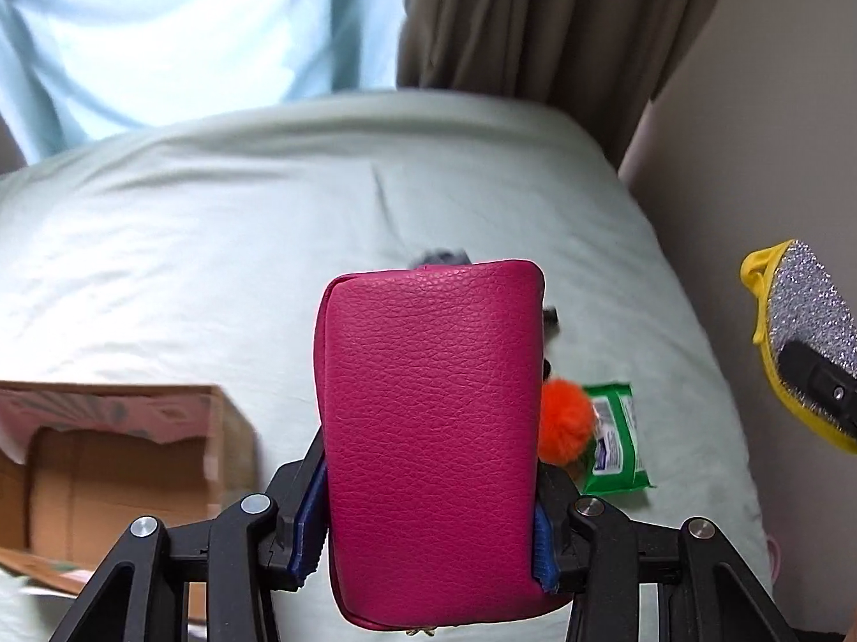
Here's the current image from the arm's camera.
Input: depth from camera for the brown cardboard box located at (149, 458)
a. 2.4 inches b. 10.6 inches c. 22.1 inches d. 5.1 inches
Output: b
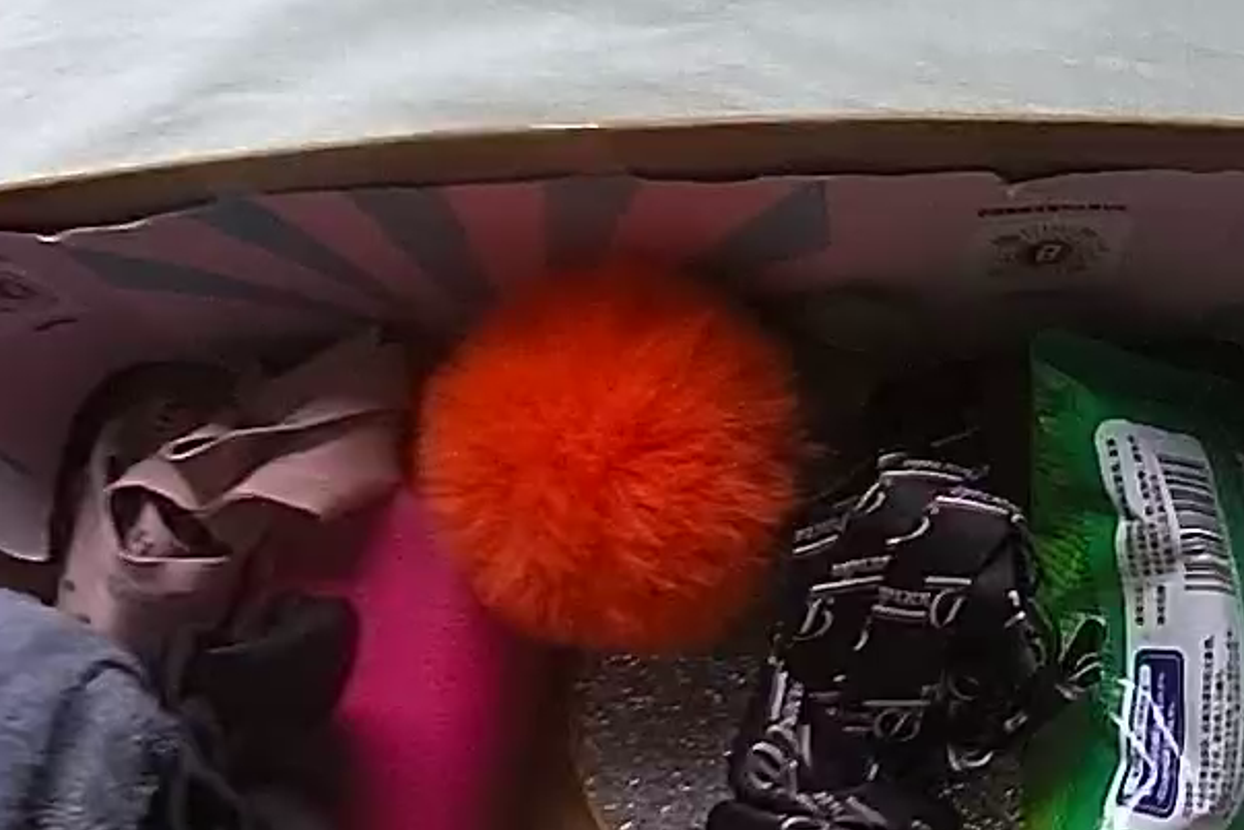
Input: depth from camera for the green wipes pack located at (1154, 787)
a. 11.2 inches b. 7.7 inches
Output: b
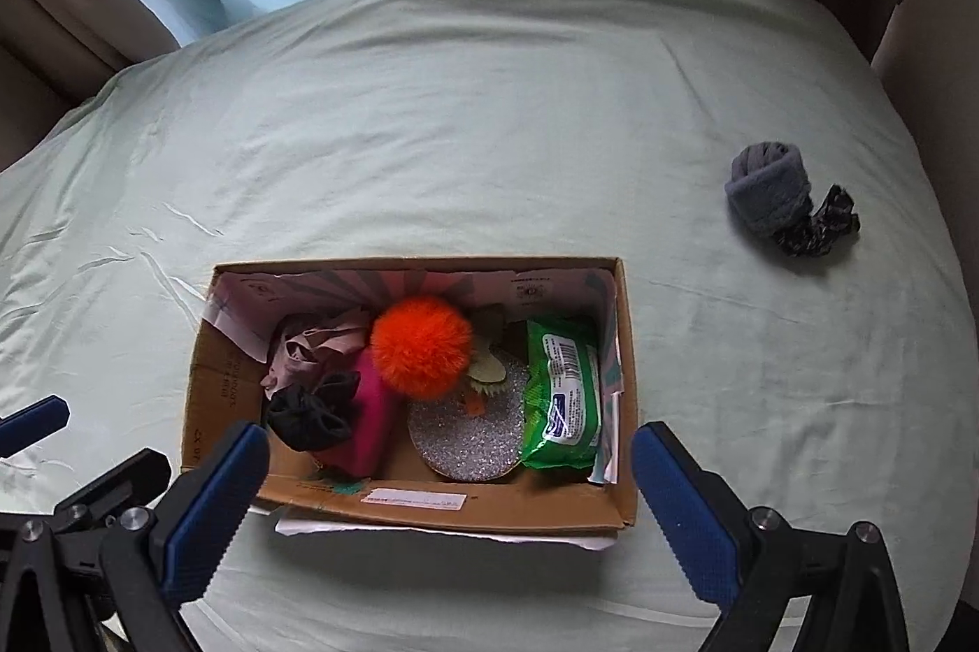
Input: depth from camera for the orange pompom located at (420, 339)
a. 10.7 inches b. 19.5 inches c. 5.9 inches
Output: a
